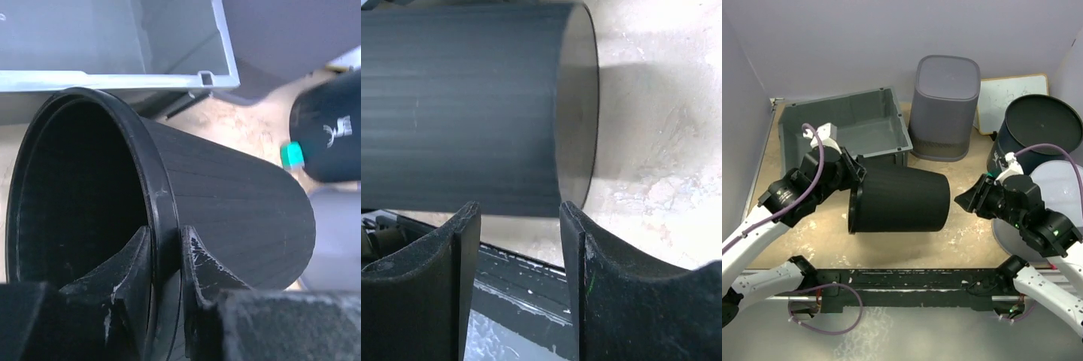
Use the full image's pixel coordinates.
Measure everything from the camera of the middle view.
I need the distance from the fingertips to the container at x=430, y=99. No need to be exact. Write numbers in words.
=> Eleven centimetres.
